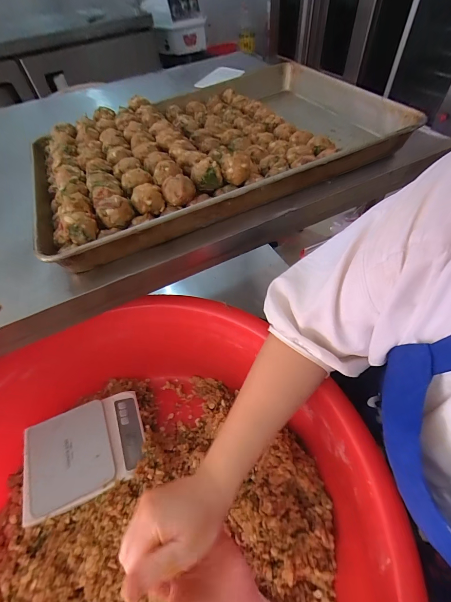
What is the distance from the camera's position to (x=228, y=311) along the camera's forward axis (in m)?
0.462

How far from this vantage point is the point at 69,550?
1.263ft

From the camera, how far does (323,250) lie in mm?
339

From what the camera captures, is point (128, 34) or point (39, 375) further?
point (128, 34)

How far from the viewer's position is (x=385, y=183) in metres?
0.472

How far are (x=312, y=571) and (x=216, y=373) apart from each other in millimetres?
314

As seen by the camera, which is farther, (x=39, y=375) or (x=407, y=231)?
(x=39, y=375)

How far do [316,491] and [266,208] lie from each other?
1.361 ft

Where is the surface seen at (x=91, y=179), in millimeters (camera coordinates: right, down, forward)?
(-190, -172, 394)

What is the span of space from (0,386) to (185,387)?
31.3cm

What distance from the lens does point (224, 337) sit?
0.484 meters

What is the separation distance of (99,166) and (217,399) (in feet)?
1.478

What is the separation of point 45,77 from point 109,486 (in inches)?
81.13

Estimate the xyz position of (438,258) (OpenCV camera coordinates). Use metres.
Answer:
(0.150, -0.030, 0.195)

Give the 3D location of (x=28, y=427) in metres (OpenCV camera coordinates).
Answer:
(-0.345, 0.221, 0.483)

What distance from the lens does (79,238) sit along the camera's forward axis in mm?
347

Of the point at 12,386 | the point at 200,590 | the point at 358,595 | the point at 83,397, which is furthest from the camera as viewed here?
the point at 83,397

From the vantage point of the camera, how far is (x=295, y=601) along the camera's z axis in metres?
0.338

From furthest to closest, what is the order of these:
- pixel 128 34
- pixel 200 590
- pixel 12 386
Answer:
pixel 128 34 > pixel 12 386 > pixel 200 590

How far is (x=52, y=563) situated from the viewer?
375mm

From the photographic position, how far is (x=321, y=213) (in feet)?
1.489

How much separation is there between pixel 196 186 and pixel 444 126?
5.301 ft

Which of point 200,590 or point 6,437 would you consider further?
point 6,437
